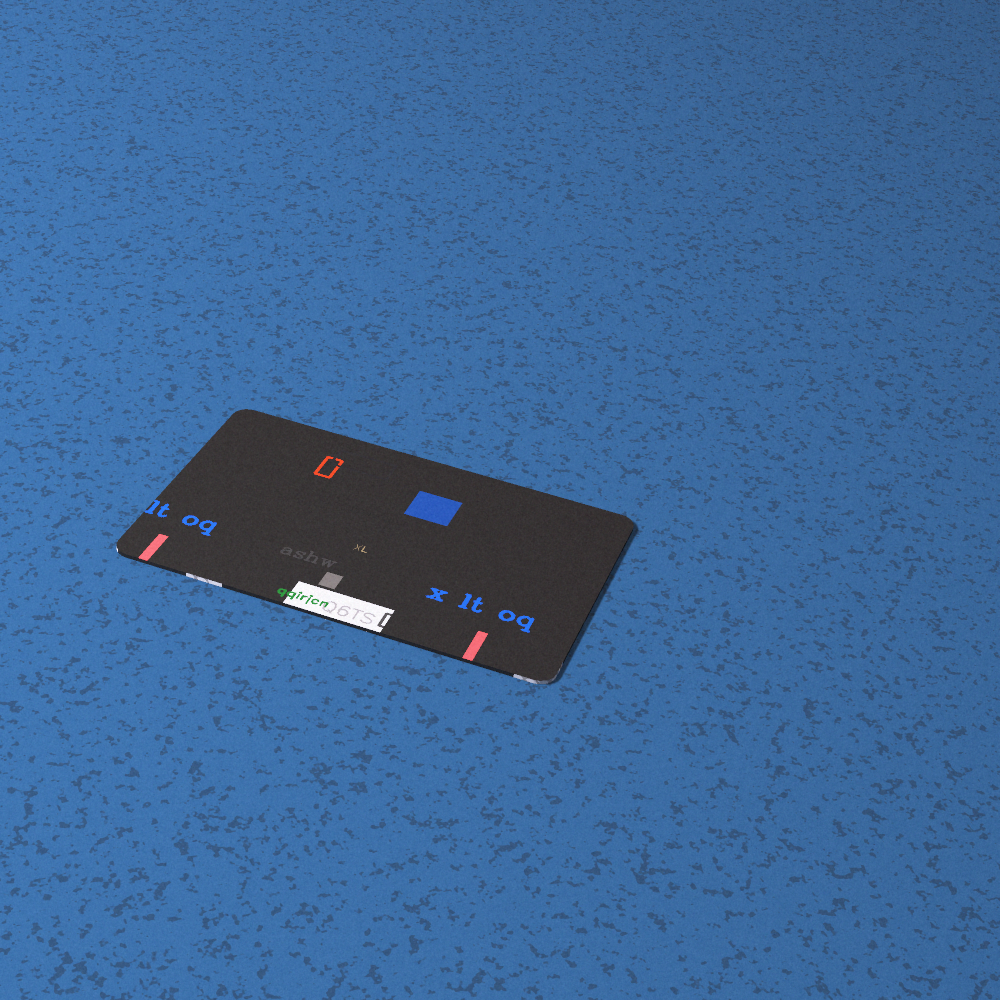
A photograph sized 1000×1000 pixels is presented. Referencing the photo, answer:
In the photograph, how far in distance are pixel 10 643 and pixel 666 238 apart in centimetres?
21.1

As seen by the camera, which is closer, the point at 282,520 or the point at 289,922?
the point at 289,922

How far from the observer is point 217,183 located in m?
0.474

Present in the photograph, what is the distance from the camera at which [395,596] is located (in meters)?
0.348

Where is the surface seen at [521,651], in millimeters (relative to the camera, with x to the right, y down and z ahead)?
(4, 27, 339)

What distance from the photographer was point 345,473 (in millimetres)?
378

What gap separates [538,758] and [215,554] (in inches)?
2.99

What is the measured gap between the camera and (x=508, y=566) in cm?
35.8

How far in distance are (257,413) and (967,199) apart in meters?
0.217

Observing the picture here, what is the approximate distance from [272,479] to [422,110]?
0.590 ft

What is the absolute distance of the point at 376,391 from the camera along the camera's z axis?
0.404m

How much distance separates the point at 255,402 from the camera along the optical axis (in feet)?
1.302

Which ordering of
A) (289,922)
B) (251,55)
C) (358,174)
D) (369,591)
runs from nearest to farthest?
(289,922) → (369,591) → (358,174) → (251,55)

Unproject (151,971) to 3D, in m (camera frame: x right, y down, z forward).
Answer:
(-0.050, 0.068, 0.275)

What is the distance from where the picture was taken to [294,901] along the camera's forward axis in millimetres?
288

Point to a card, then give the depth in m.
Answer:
(384,543), 0.361 m

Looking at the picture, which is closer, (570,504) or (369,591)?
(369,591)

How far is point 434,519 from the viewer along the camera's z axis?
0.368 meters
